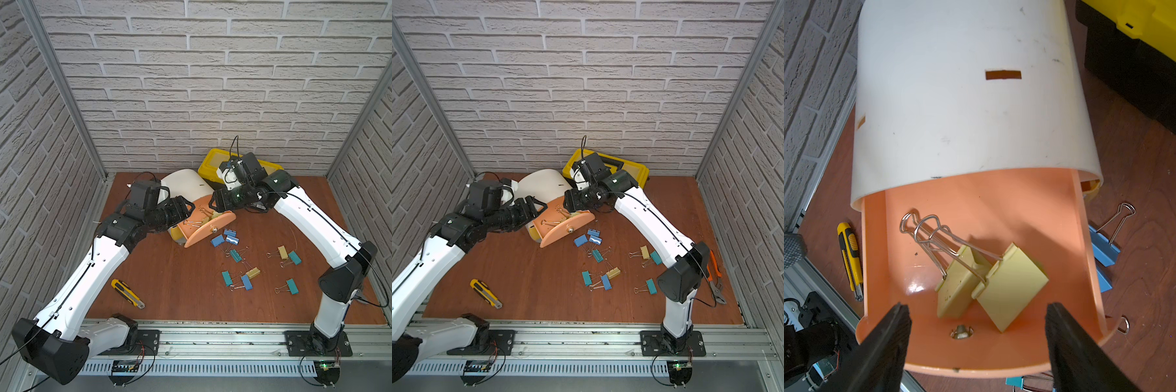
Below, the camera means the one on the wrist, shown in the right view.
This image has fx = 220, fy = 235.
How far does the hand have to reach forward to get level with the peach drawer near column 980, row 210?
3.9in
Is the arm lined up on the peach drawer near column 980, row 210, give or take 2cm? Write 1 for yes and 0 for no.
1
